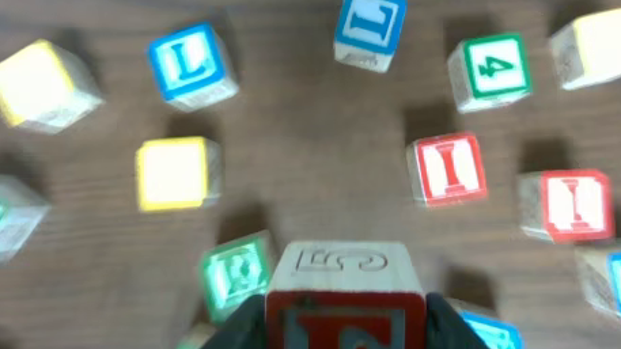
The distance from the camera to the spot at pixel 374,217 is 0.237 meters.
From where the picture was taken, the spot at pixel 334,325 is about 0.083 meters away.
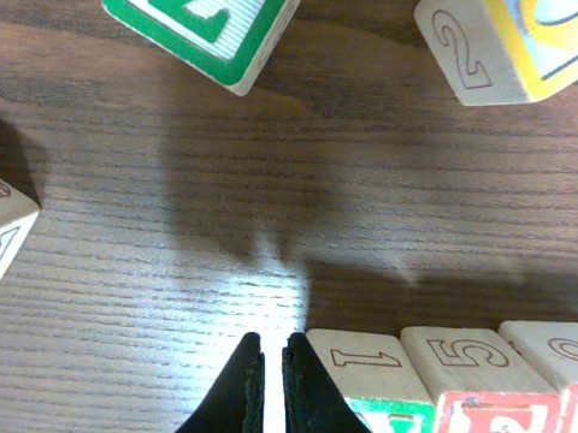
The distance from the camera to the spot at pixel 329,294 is 0.119 meters.
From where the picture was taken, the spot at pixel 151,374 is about 0.124 meters away.
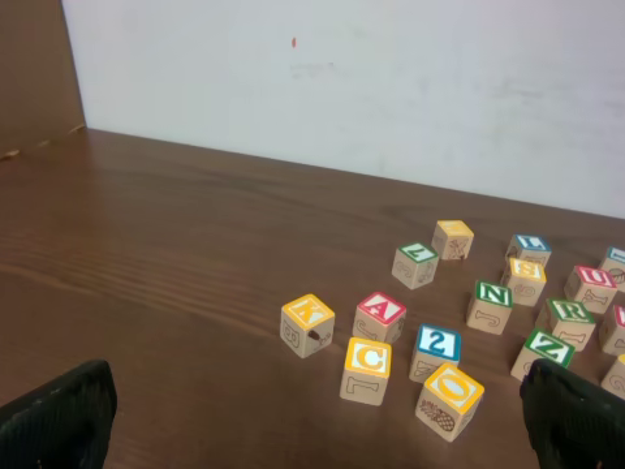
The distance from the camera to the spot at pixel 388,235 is 0.479 meters.
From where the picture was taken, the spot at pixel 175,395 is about 0.282 meters away.
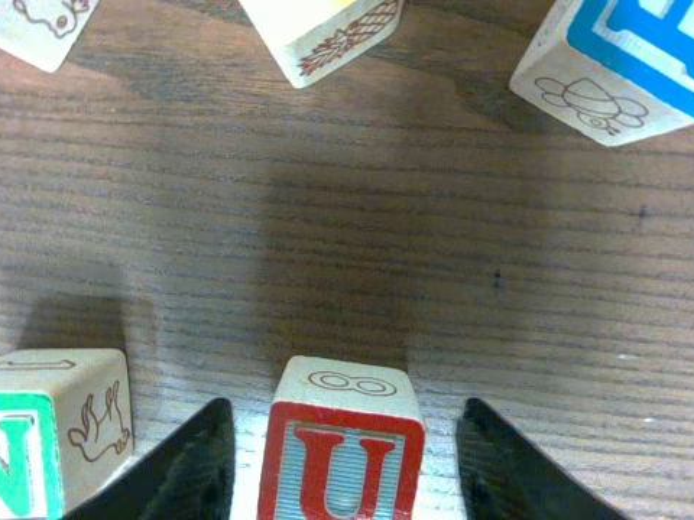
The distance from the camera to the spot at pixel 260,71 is 0.112 meters.
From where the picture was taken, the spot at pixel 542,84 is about 0.101 meters away.
